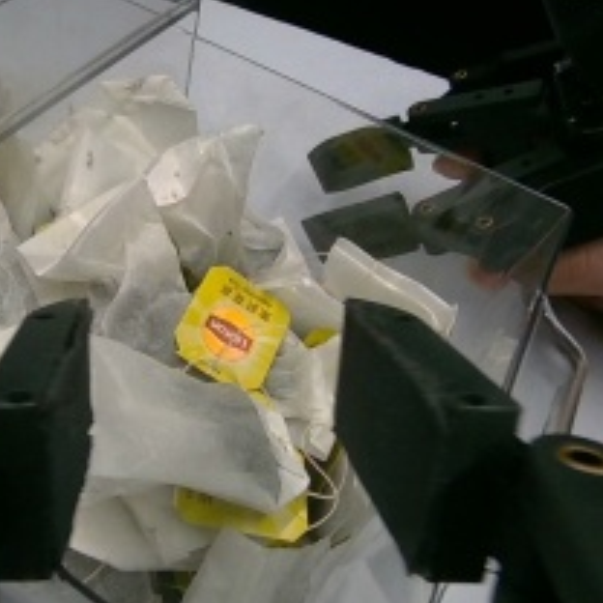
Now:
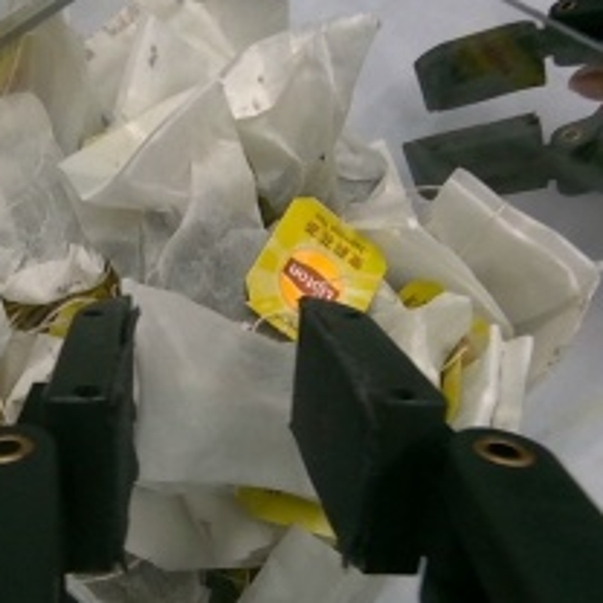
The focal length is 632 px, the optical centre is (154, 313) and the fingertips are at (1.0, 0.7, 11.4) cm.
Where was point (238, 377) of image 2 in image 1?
[168, 404]
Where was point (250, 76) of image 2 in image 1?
[168, 173]
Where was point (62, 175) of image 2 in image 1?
[19, 256]
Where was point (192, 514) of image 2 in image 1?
[140, 522]
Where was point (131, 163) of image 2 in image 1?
[76, 244]
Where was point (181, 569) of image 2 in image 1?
[133, 570]
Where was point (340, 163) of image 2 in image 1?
[246, 237]
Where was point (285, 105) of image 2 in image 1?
[197, 194]
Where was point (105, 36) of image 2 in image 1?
[50, 145]
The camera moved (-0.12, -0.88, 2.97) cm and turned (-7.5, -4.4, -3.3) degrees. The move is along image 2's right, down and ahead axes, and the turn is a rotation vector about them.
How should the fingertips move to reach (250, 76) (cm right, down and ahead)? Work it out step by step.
In image 1: (168, 173)
Lens distortion: small
Corrected for the turn = (168, 173) rotated by (7.5, 4.4, 3.3) degrees = (229, 85)
Disparity in x = 229 − 250 = -21 px
Pixels from centre = 229 − 154 = 75 px
Depth = (focal length × move right − pixels from centre × move ahead) / disparity = (632 × (-0.12) − 75 × 2.97) / (-21) = (-75.84 − 222.75) / (-21) = -298.59 / (-21) = 14.2 cm
Right of the camera = (x − centre x) × depth / focal length = (250 − 154) × 14.2 / 632 = 2.2 cm
Down from the camera = (y − centre y) × depth / focal length = (76 − 313) × 14.2 / 632 = -5.3 cm
Offset = (right, down, depth) − fingertips = (2.2, -5.3, 14.2) − (1.0, 0.7, 11.4) = (1.2, -6.0, 2.8) cm
Is that point where the fingertips would close? no
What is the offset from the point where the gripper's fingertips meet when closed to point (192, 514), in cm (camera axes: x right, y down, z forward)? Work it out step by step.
In image 1: (140, 522)
Lens distortion: small
Corrected for the turn = (140, 522) rotated by (7.5, 4.4, 3.3) degrees = (179, 434)
Disparity in y = 434 − 514 = -80 px
Pixels from centre = 434 − 313 = 121 px
Depth = (focal length × move down − pixels from centre × move ahead) / disparity = (632 × (-0.88) − 121 × 2.97) / (-80) = (-556.16 − 359.37) / (-80) = -915.53 / (-80) = 11.4 cm
Right of the camera = (x − centre x) × depth / focal length = (192 − 154) × 11.4 / 632 = 0.7 cm
Down from the camera = (y − centre y) × depth / focal length = (514 − 313) × 11.4 / 632 = 3.6 cm
Offset = (right, down, depth) − fingertips = (0.7, 3.6, 11.4) − (1.0, 0.7, 11.4) = (-0.3, 2.9, 0.0) cm
Is that point where the fingertips would close? no
